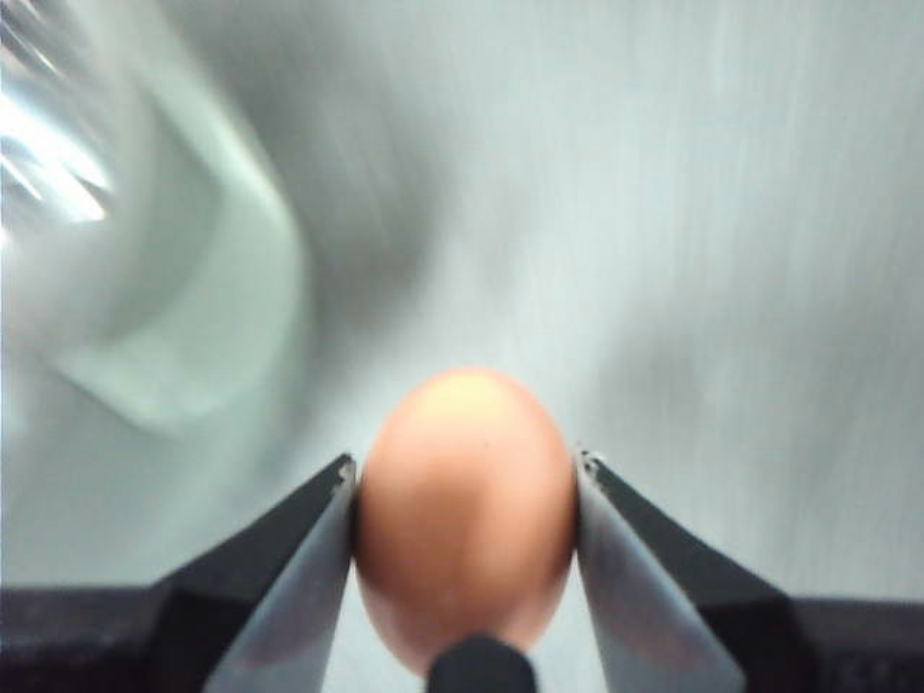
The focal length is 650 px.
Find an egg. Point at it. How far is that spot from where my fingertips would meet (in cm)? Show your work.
Where the fingertips would meet: pixel (472, 470), depth: about 13.4 cm
Egg: pixel (467, 497), depth: about 10.6 cm
Forward = object depth - fingertip depth = 10.6 - 13.4 = -2.8 cm
Right of the fingertips: about -0.1 cm
Down from the fingertips: about -0.1 cm
Distance = sqrt(forward^2 + right^2 + down^2) = sqrt((-2.8)^2 + (-0.1)^2 + (-0.1)^2) = 2.8 cm
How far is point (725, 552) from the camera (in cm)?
23.8
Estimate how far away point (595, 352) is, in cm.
26.1
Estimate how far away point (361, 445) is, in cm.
26.3
